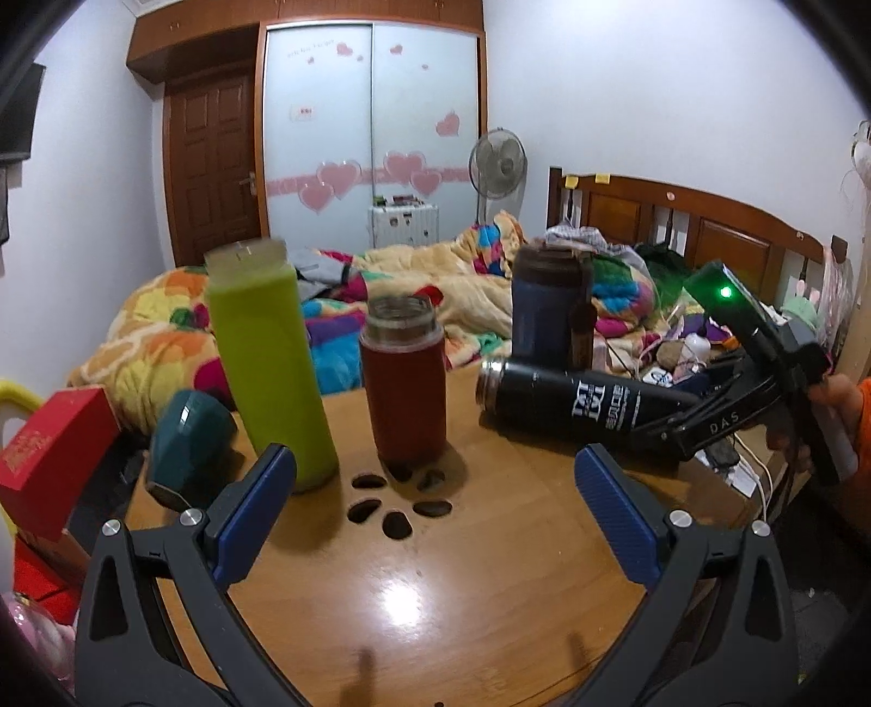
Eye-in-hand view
- If I'm facing the camera, should I look to my left or right of the tall green bottle at x=273, y=370 to find the red cup at x=406, y=386?
- Left.
- Dragging the mouse pointer from the tall green bottle at x=273, y=370 to the red cup at x=406, y=386 in this image, which way would it move, left or right?
- Right.
- Would turning the camera left reduce the error in centring the teal cup at x=188, y=441?
- Yes.
